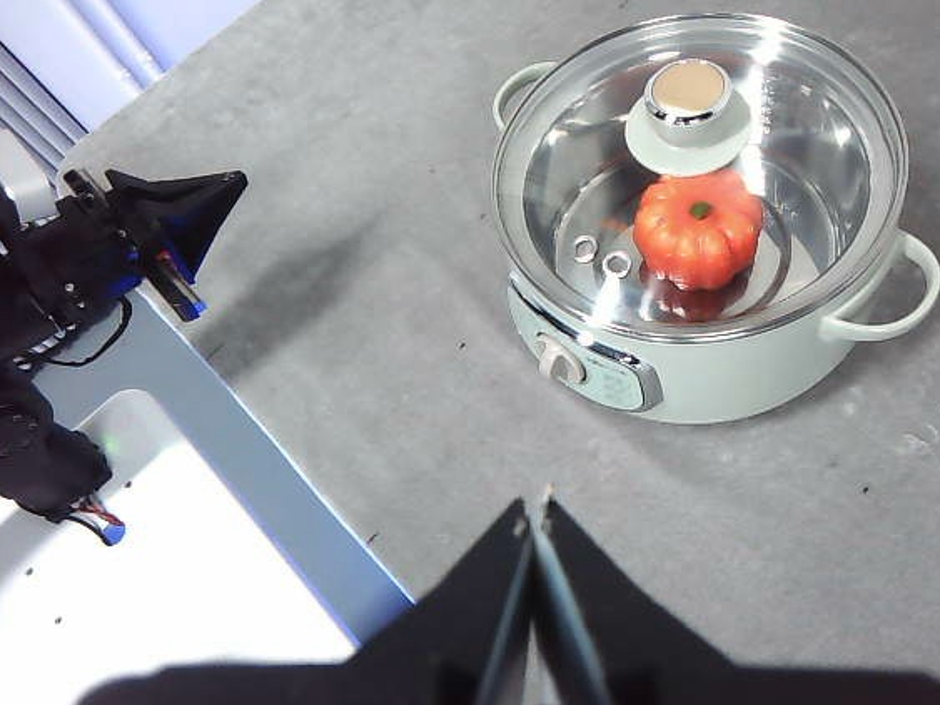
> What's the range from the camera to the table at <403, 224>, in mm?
644 millimetres, roughly.
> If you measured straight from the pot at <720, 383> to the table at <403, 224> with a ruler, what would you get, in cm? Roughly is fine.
Straight line: 33 centimetres.
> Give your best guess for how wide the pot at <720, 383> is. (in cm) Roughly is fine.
23 centimetres wide.
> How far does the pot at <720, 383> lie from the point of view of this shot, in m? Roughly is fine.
About 0.43 metres.
